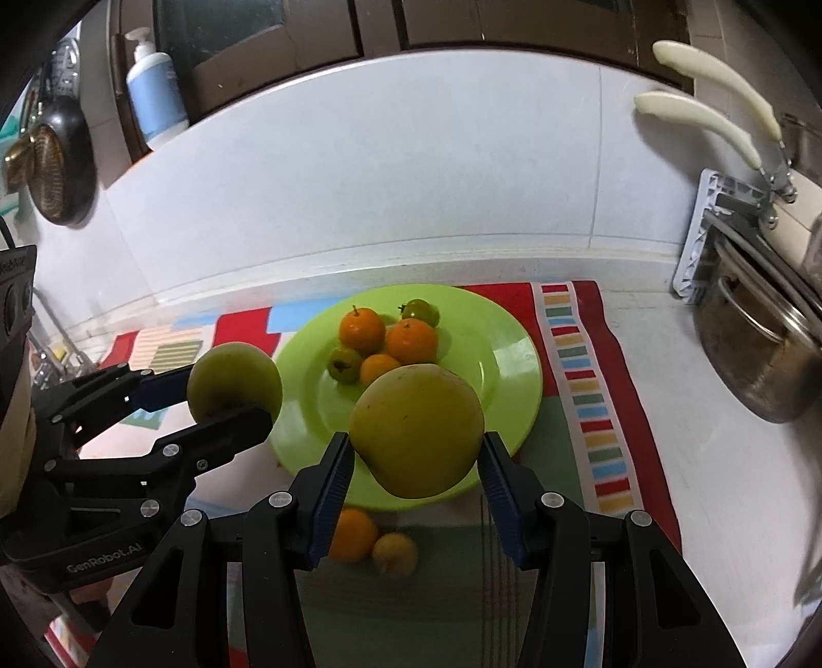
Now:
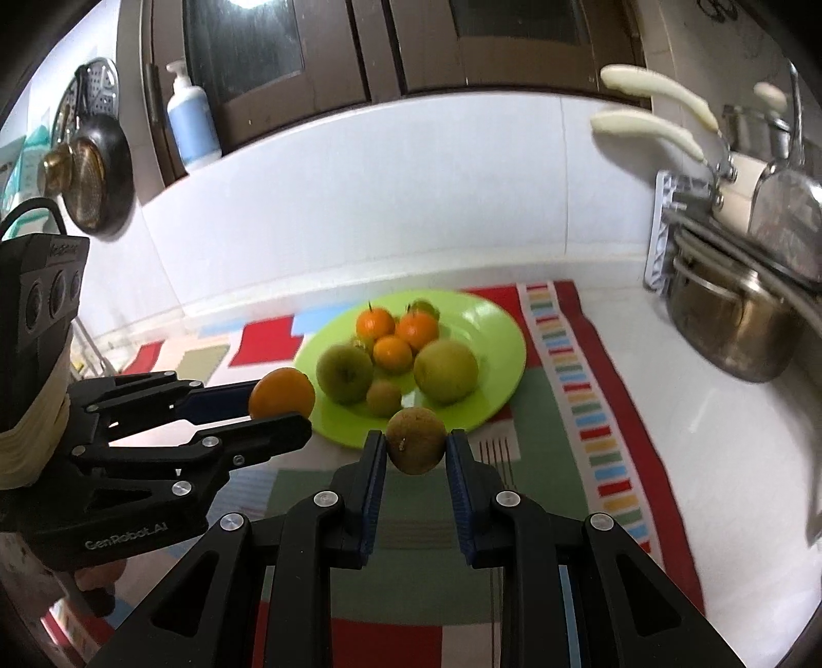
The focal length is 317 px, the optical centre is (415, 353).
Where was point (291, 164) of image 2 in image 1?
[264, 133]
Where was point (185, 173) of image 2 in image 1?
[149, 149]
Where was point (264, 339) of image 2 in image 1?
[239, 334]
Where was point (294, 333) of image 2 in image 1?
[271, 329]
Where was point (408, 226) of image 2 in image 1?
[404, 207]
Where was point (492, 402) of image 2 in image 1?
hidden
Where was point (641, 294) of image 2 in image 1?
[667, 301]
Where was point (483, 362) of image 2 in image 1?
[488, 382]
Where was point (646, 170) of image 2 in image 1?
[685, 161]
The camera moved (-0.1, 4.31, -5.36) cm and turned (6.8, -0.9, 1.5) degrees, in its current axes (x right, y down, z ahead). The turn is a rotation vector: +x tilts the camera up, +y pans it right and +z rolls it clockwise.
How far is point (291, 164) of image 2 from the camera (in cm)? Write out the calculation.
Same point in image 1: (264, 133)
Lens distortion: too large to triangulate
Depth ≈ 30.0 cm
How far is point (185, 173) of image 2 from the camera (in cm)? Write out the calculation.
Same point in image 1: (149, 149)
Lens distortion: too large to triangulate
Depth ≈ 34.4 cm
